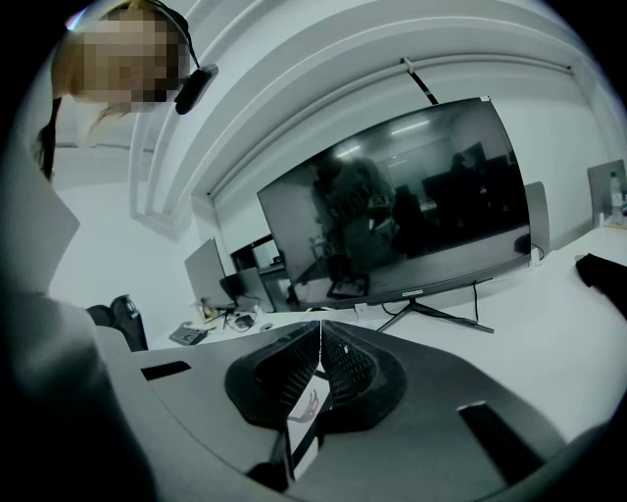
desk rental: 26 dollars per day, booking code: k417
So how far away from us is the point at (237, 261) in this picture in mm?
1239 millimetres
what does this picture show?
a fisheye view of a white office desk with a big dark screen on it, more screens further back, and a person with a blurred face at the upper left.
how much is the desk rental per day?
26 dollars
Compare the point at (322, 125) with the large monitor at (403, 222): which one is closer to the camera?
the large monitor at (403, 222)
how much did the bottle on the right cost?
can't tell from the photo
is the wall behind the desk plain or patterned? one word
plain
